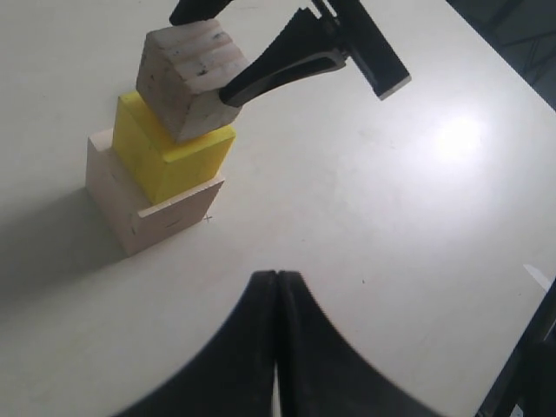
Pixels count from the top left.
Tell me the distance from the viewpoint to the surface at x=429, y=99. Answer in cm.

Its depth is about 66.4 centimetres.

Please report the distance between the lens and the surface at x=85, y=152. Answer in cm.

Around 40.4 centimetres.

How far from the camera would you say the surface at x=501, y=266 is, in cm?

Depth: 54.2 centimetres.

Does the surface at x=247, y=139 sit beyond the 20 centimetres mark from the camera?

yes

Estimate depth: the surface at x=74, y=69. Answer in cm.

Estimated at 44.5 centimetres.

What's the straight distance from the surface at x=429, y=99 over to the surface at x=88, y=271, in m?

Straight line: 0.539 metres.

